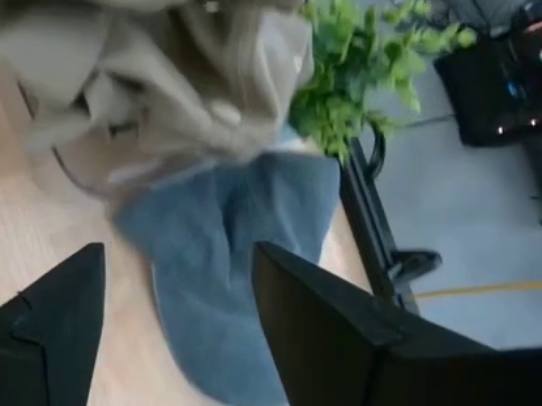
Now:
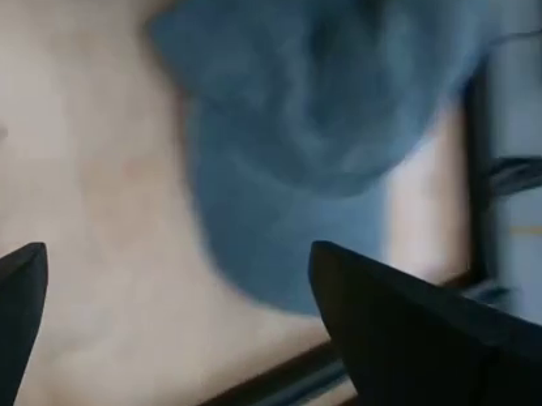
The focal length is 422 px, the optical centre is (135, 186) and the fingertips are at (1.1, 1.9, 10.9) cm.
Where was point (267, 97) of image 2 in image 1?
[201, 258]
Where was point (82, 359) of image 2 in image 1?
out of view
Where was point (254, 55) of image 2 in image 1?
[187, 232]
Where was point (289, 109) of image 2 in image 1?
[217, 264]
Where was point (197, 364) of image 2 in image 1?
out of view
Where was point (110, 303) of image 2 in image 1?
out of view
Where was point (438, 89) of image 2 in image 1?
[319, 231]
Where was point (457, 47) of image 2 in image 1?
[325, 200]
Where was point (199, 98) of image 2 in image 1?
[155, 263]
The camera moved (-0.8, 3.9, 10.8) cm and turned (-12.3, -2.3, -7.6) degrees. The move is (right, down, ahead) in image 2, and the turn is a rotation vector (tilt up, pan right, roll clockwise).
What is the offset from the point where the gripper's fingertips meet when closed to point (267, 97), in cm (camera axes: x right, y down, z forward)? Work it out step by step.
Same point in image 1: (201, 258)
Lens distortion: small
With the camera's turn undone = (201, 258) rotated by (12.3, 2.3, 7.6) degrees = (213, 176)
Disparity in y = 176 - 97 = 79 px
Pixels from centre = 176 - 186 = -10 px
Depth = (focal length · move down - pixels from centre · move ahead) / disparity = (422 · 3.9 - (-10) · 10.8) / 79 = (1645.8 - (-108)) / 79 = 1753.8 / 79 = 22.2 cm
Right of the camera = (x - centre x) · depth / focal length = (267 - 135) · 22.2 / 422 = 6.9 cm
Down from the camera = (y - centre y) · depth / focal length = (97 - 186) · 22.2 / 422 = -4.7 cm
From the fingertips = (right, down, depth) - fingertips = (6.9, -4.7, 22.2) - (1.1, 1.9, 10.9) = (5.8, -6.6, 11.3) cm
Between the fingers? no
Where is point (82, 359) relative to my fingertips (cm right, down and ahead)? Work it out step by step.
Same point in image 1: out of view, so can't triangulate
Depth by eye ≈ 23.9 cm
Right of the camera = (x - centre x) · depth / focal length = (82 - 135) · 23.9 / 422 = -3.0 cm
Down from the camera = (y - centre y) · depth / focal length = (359 - 186) · 23.9 / 422 = 9.8 cm
From the fingertips = (right, down, depth) - fingertips = (-3.0, 9.8, 23.9) - (1.1, 1.9, 10.9) = (-4.1, 7.9, 13.0) cm
Between the fingers? no
